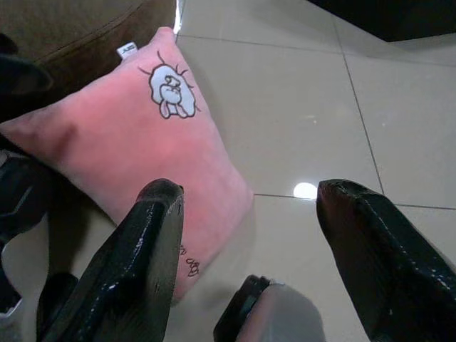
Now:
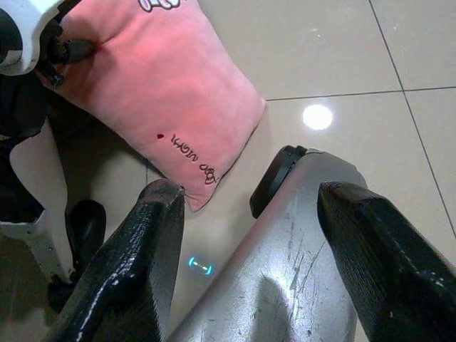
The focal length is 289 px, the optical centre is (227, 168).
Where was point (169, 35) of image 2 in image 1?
[180, 141]
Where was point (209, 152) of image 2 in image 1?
[197, 247]
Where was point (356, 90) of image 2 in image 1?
hidden
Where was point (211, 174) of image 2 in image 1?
[196, 268]
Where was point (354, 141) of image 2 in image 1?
hidden
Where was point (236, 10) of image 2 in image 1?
[243, 105]
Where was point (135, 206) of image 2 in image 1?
on the gripper
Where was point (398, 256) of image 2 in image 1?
on the gripper
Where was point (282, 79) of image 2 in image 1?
[277, 177]
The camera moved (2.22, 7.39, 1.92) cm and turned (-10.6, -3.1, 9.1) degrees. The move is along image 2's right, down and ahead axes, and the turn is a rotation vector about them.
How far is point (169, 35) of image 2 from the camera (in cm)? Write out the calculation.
Same point in image 1: (180, 141)
Lens distortion: small
Without the rotation = (180, 141) rotated by (10.6, 3.1, -9.1) degrees = (187, 93)
Shift in y = 93 − 35 = 58 px
Pixels from centre = 93 − 168 = -75 px
Depth = (focal length × move down − pixels from centre × move ahead) ÷ shift = (289 × 7.39 − (-75) × 1.92) ÷ 58 = (2135.71 − (-144)) ÷ 58 = 2279.71 ÷ 58 = 39.3 cm
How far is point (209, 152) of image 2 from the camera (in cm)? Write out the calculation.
Same point in image 1: (197, 247)
Lens distortion: small
Without the rotation = (197, 247) rotated by (10.6, 3.1, -9.1) degrees = (222, 194)
Shift in y = 194 − 152 = 42 px
Pixels from centre = 194 − 168 = 26 px
Depth = (focal length × move down − pixels from centre × move ahead) ÷ shift = (289 × 7.39 − 26 × 1.92) ÷ 42 = (2135.71 − 49.92) ÷ 42 = 2085.79 ÷ 42 = 49.7 cm
